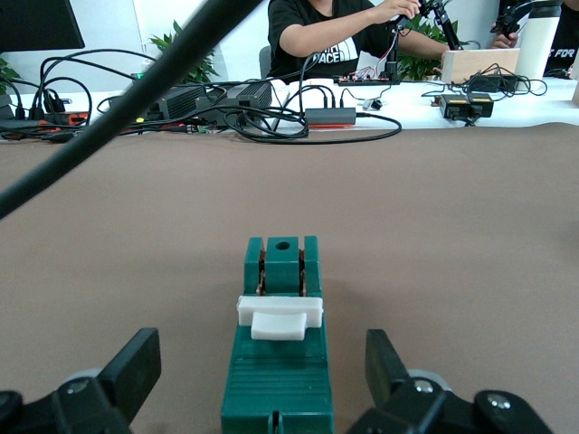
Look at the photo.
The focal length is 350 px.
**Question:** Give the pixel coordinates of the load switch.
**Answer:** (280, 372)

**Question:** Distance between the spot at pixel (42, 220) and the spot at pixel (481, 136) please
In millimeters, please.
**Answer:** 594

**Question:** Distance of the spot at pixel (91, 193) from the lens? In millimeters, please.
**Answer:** 405

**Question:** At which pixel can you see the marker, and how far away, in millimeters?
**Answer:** not in this picture

